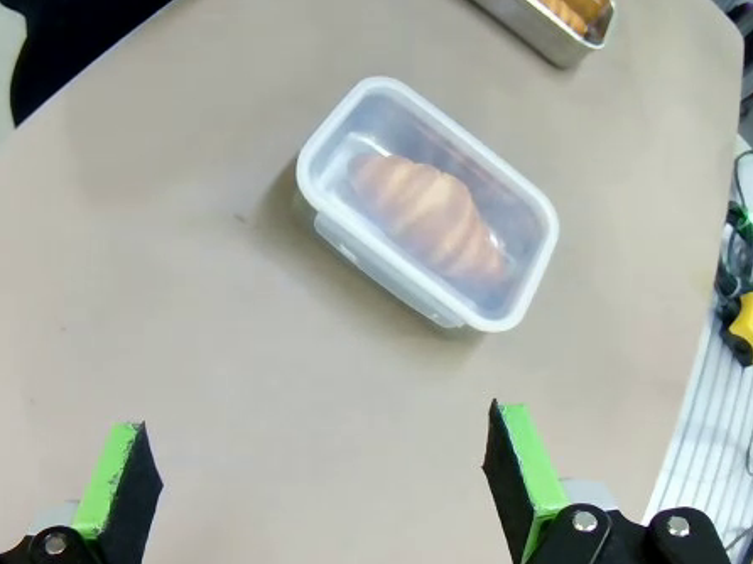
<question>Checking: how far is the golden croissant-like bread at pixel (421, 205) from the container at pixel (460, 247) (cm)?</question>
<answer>That's roughly 4.3 cm.</answer>
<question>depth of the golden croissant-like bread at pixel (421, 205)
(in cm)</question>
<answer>Close to 43.8 cm.</answer>
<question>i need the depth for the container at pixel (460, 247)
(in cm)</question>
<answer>I'd say 44.2 cm.</answer>
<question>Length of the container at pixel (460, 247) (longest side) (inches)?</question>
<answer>around 7.5 in</answer>
